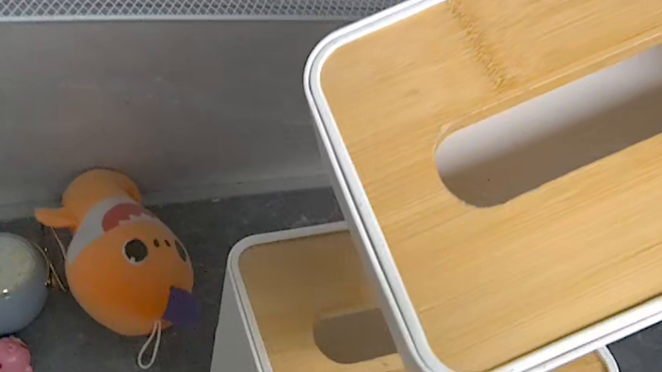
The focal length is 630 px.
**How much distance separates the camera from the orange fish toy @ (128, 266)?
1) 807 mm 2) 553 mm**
2) 553 mm

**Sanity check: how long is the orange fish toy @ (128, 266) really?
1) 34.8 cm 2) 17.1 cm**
2) 17.1 cm

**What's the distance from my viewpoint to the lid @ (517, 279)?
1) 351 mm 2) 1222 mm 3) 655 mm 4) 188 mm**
4) 188 mm

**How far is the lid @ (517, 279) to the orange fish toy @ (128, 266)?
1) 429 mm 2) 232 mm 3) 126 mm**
1) 429 mm

